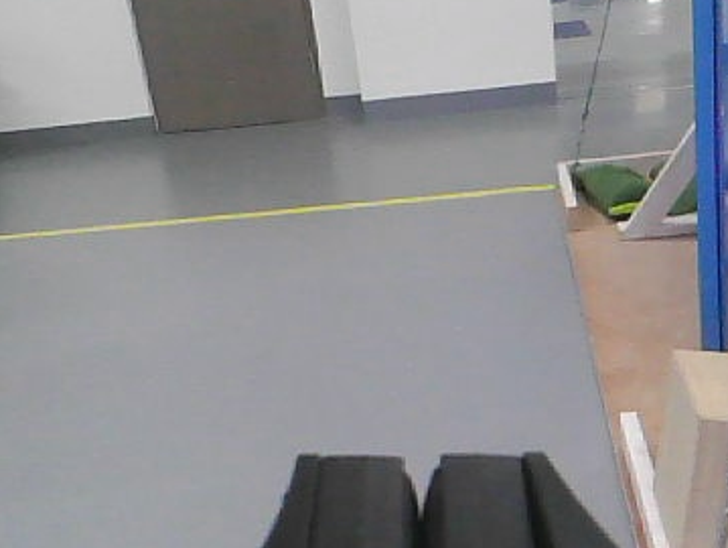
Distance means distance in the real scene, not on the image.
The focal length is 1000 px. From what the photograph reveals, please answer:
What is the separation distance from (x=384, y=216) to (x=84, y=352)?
4.018ft

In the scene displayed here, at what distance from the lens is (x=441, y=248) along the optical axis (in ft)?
10.317

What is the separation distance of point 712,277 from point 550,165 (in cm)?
195.9

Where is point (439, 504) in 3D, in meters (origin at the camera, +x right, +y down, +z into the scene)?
(0.008, 0.026, 0.111)

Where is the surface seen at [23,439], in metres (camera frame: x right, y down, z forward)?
(-0.764, 0.372, 2.312)

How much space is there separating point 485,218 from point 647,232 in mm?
623

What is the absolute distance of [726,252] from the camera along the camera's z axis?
1.974m

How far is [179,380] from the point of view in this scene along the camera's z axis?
248.3 cm

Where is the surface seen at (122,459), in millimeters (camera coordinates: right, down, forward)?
(-507, 392, 2151)

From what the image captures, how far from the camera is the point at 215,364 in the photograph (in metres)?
2.543

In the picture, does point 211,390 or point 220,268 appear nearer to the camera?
point 211,390

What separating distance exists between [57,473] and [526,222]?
1727 mm

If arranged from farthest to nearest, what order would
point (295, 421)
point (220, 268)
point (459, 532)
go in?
point (220, 268) → point (295, 421) → point (459, 532)

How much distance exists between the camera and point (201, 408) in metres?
2.324

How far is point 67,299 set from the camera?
3.187 meters

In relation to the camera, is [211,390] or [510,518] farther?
[211,390]

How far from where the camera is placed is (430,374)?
7.614 feet

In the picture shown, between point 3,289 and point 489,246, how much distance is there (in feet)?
5.240

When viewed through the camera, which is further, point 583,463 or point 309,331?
point 309,331

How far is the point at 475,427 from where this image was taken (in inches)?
81.08

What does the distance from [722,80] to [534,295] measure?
0.963 metres

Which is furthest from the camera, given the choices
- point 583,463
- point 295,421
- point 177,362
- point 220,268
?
point 220,268

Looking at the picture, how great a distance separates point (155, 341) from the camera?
274.5 cm
